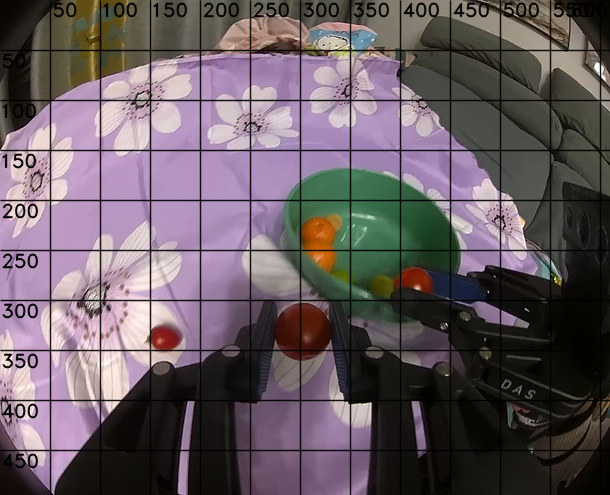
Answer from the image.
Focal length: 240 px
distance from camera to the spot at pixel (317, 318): 10.6 centimetres
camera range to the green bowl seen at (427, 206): 28.6 centimetres
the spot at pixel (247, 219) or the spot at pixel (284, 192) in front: The spot at pixel (247, 219)
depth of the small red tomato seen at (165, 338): 18.2 centimetres
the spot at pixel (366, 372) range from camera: 7.1 centimetres
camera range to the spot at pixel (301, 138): 53.8 centimetres
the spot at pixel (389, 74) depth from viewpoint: 62.2 centimetres
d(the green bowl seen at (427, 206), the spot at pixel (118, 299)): 39.8 centimetres
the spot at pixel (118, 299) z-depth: 18.9 centimetres
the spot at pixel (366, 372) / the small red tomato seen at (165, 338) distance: 19.5 centimetres
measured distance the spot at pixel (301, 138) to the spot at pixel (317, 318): 53.2 centimetres
